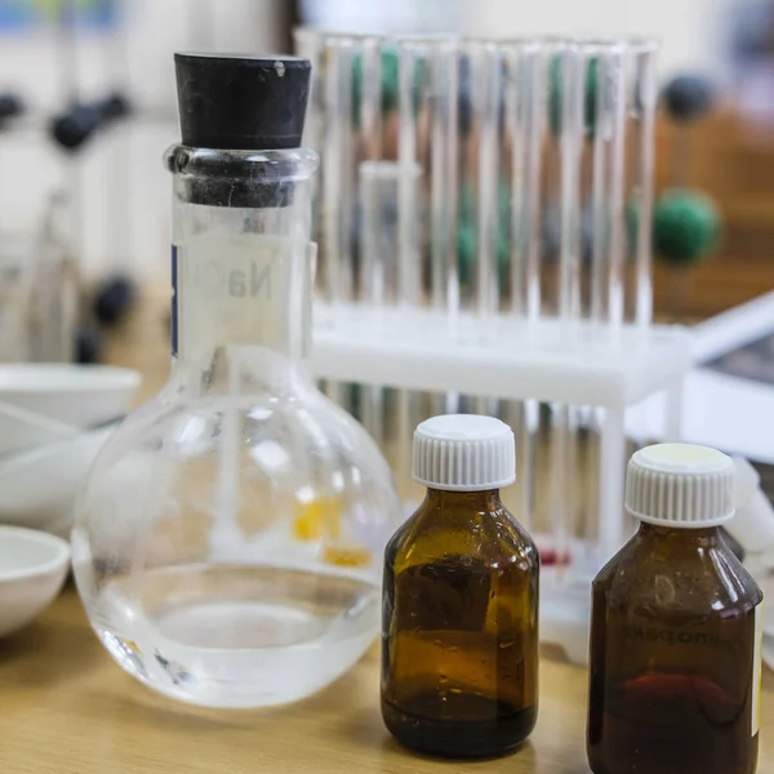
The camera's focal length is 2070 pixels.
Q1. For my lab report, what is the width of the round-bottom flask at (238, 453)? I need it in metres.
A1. 0.079

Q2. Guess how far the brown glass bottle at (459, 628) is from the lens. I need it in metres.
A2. 0.550

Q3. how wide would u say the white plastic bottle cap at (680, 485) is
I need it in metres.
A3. 0.027

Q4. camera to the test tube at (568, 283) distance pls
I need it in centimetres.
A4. 67.8

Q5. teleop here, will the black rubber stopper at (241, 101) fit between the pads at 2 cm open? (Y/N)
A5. N

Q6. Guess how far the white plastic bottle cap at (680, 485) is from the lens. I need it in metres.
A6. 0.512

